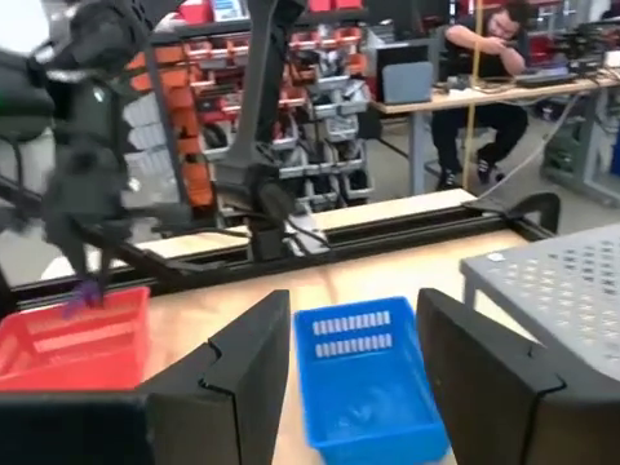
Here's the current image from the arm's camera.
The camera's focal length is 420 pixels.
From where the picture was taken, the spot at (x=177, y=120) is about 2401 millimeters away.
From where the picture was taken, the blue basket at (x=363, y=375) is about 401 millimeters away.
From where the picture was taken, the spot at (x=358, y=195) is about 2406 millimeters away.
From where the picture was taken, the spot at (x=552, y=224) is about 634 millimeters away.
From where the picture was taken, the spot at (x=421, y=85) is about 2049 millimeters away.
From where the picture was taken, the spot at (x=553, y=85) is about 2216 millimeters away.
